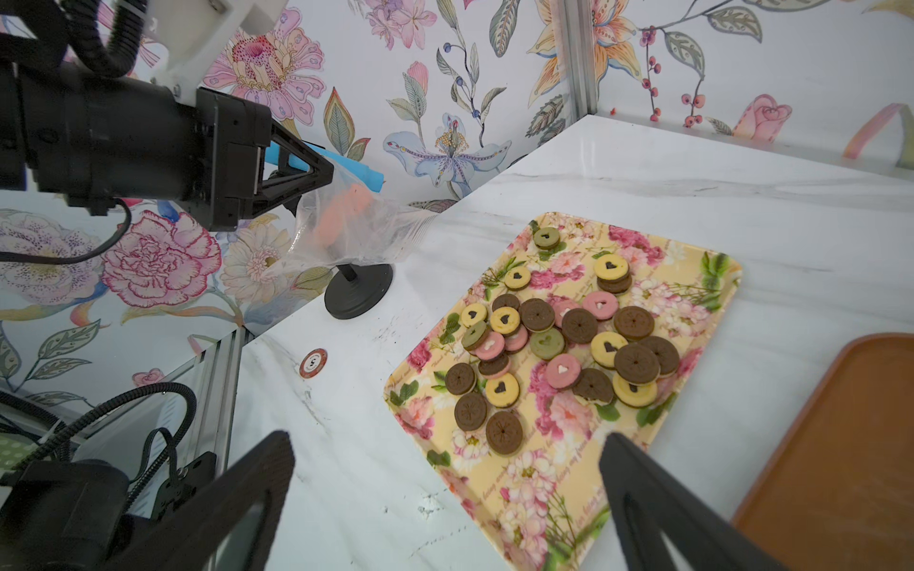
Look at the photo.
From the image, the width of the floral tray at (531, 496) is estimated at 8.4 inches.
Measured from the camera, the brown tray at (826, 510) is 7.0 inches away.
Measured in 3D, the distance from the floral tray at (531, 496) to the brown tray at (826, 510) is 6.3 inches.
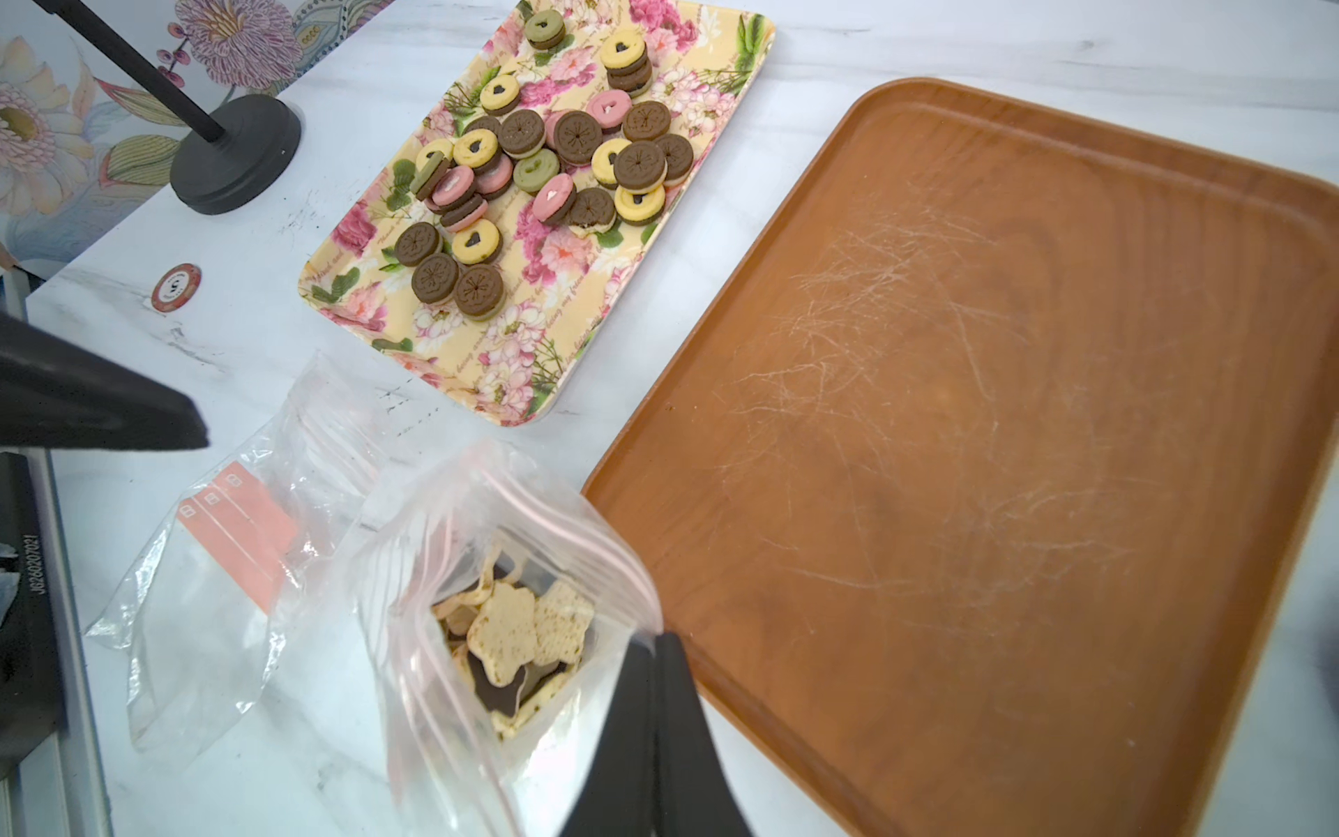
From the image, the width of the ziploc bag at (267, 515) is estimated at 3.4 inches.
Measured from the camera, the brown tray at (955, 478) is 7.7 inches away.
Measured in 3D, the distance from the brown tray at (955, 478) to the ziploc bag at (267, 515) is 13.4 inches.
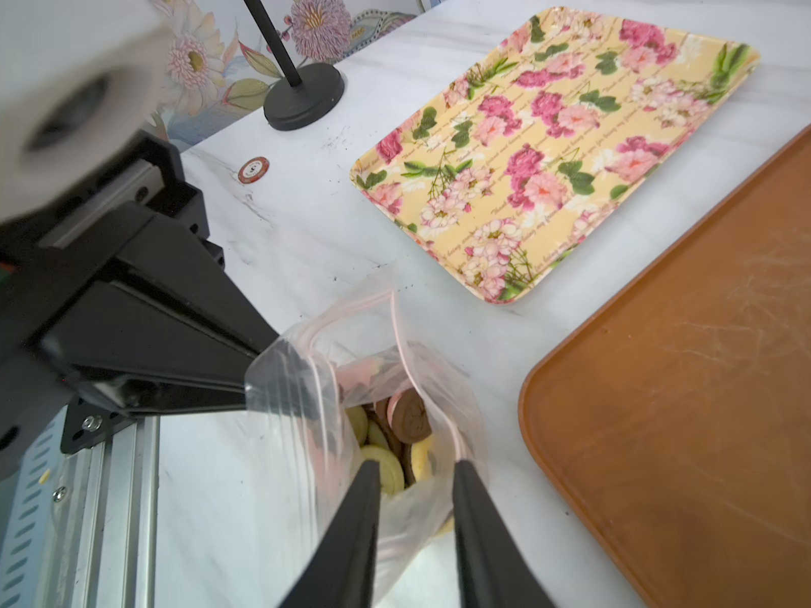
From the image, the width of the yellow floral tray at (513, 163) is estimated at 11.4 inches.
Measured from the camera, the yellow floral tray at (513, 163) is 11.5 inches away.
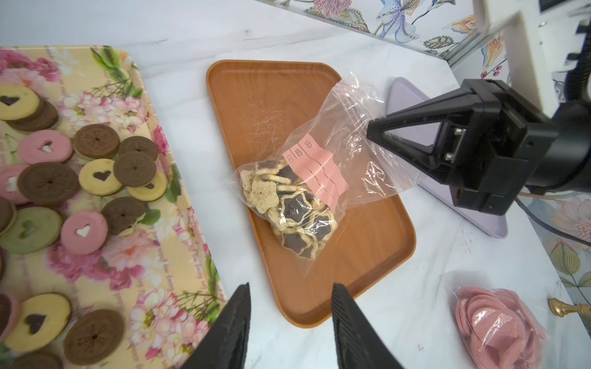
Measured from the camera, the pink label strip at (310, 162) is 7.7 inches away.
